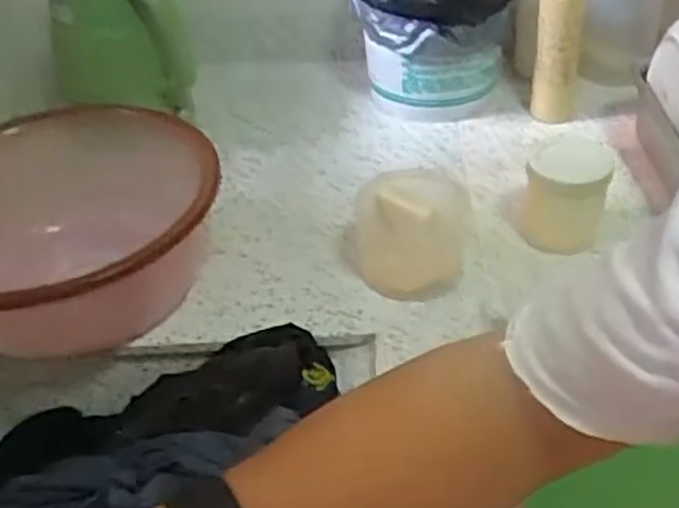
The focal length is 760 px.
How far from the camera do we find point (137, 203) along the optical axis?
2.786 ft

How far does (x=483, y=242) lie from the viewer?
2.573 feet

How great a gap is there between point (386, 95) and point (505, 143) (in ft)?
0.56

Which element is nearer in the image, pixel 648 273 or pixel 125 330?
pixel 648 273

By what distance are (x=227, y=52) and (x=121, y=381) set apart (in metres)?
0.59

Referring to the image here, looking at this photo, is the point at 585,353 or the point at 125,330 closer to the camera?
the point at 585,353

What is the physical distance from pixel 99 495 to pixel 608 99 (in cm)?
85.3

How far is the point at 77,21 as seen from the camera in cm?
88.4

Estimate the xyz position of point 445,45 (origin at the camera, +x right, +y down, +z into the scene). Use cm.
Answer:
(13.4, -26.5, 93.7)

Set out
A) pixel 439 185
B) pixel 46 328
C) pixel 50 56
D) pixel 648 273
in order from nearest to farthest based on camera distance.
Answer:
pixel 648 273
pixel 46 328
pixel 439 185
pixel 50 56

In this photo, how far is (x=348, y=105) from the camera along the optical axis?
1.04 meters

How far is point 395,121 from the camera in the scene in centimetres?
100.7

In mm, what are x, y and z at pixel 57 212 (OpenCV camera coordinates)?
(-296, -46, 831)

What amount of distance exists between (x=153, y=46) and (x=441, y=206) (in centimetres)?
40.8

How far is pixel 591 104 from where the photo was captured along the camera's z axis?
3.547 feet

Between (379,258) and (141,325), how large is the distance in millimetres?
240

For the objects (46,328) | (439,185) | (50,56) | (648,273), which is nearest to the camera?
(648,273)

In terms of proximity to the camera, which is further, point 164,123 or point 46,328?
point 164,123

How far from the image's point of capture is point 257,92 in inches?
41.08

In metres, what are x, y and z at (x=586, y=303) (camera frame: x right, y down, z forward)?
(0.101, 0.020, 0.300)

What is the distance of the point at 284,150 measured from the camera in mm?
980

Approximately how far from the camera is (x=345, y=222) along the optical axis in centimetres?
87.3

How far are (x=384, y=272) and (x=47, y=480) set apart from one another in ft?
1.15
